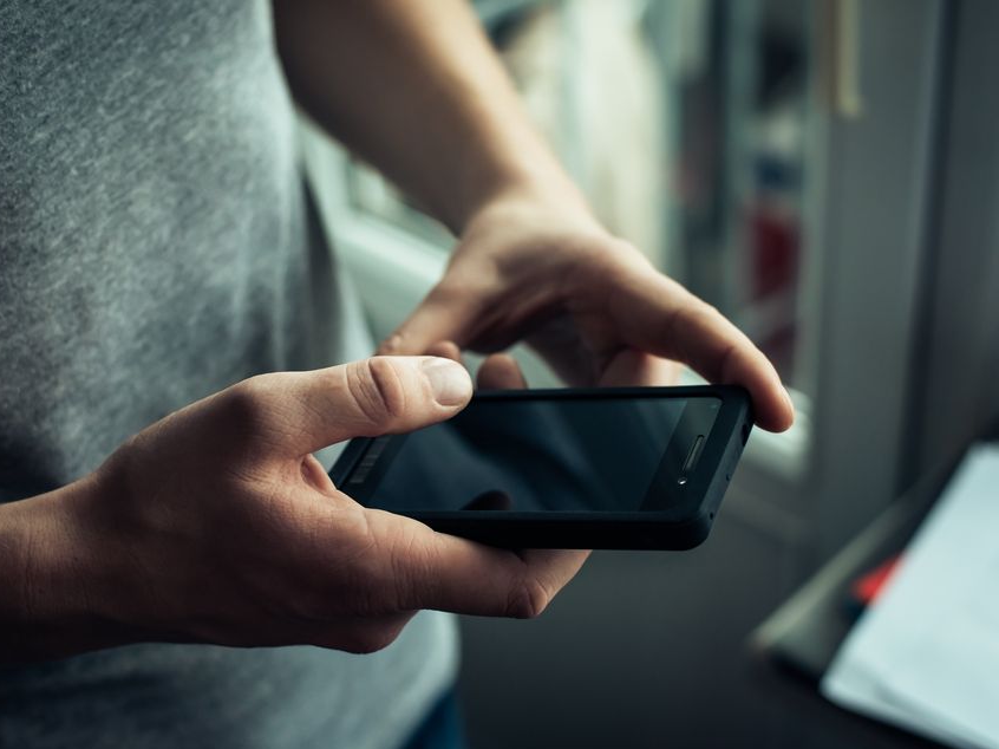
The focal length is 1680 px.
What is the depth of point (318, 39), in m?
0.637
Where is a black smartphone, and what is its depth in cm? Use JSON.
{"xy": [561, 468], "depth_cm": 50.0}
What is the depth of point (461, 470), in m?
0.518
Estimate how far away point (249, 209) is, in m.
0.578
